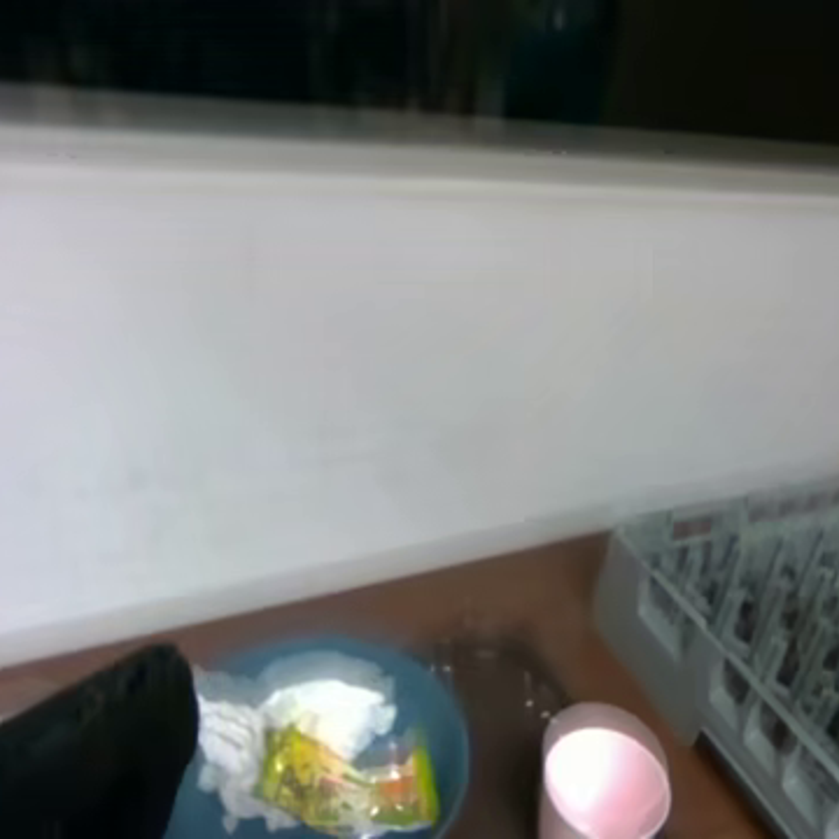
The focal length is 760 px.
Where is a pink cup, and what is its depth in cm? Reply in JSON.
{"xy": [604, 795], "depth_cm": 47.5}
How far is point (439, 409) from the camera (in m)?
0.642
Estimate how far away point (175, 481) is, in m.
0.555
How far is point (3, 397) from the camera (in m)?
0.469
